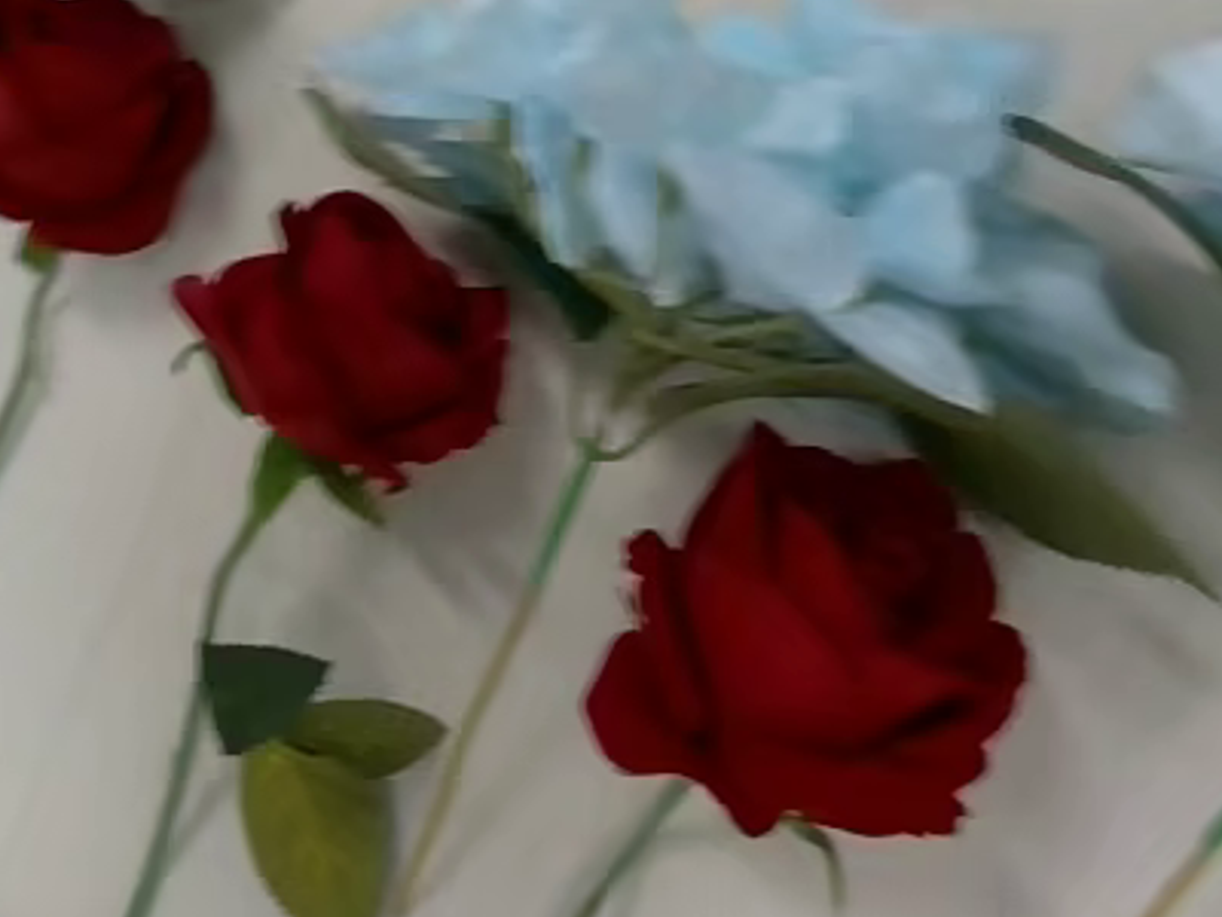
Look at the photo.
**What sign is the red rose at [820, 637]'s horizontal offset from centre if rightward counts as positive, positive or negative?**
positive

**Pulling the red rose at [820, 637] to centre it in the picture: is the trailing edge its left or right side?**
right

